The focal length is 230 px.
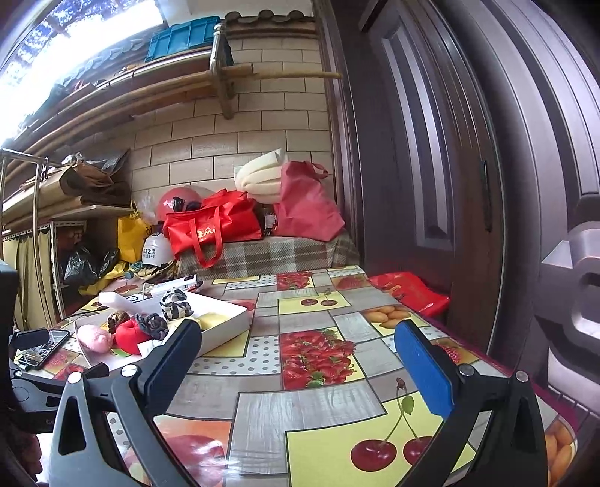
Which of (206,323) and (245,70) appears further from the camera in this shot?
(245,70)

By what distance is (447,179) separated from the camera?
1.966 feet

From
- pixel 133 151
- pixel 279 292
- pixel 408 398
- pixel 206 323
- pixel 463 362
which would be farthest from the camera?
pixel 133 151

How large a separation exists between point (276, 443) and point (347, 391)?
0.106 m

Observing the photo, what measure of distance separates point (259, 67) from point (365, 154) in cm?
96.9

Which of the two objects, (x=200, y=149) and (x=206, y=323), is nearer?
(x=206, y=323)

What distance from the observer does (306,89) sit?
1.159 meters

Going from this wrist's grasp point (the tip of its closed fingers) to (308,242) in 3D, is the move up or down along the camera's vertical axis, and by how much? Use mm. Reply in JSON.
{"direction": "up", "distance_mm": 79}

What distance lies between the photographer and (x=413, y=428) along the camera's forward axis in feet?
0.505

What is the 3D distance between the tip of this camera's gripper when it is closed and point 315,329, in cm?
29.2

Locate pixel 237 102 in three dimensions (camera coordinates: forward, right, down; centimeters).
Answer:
(111.6, -35.7, -88.8)

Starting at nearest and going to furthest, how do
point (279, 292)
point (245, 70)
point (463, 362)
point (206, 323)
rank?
point (463, 362) → point (206, 323) → point (279, 292) → point (245, 70)

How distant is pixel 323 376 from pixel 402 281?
66.2 cm

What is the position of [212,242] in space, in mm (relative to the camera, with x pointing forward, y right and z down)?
(845, -327, -44)

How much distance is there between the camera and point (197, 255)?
2.736ft

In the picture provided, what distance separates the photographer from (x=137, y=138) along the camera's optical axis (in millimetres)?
1045

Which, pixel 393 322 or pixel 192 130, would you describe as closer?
pixel 393 322

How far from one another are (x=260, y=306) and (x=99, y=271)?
0.926 metres

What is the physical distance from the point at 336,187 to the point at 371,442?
1.069 metres

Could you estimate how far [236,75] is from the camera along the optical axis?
2.454ft

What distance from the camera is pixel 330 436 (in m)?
0.166

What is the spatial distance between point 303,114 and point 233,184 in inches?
22.88

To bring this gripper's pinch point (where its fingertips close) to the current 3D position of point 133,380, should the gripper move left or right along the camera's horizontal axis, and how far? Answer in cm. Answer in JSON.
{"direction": "left", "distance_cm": 5.8}

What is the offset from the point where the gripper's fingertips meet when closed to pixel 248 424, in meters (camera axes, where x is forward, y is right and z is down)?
(0.055, -0.051, 0.137)

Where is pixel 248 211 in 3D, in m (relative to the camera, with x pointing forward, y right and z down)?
(0.916, -0.203, -0.172)

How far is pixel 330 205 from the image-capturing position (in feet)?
2.888

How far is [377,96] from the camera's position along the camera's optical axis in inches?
33.21
